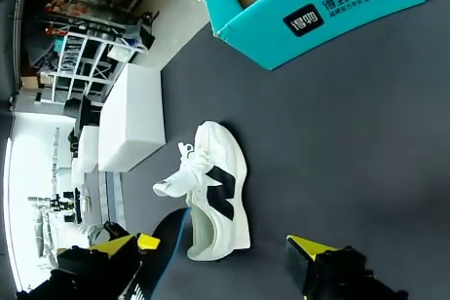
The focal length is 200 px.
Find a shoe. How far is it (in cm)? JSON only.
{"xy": [211, 173], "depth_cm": 38.9}
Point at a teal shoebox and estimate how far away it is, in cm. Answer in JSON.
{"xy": [300, 13], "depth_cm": 22.1}
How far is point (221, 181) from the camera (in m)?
0.387
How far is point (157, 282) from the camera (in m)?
0.269
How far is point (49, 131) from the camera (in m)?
3.548
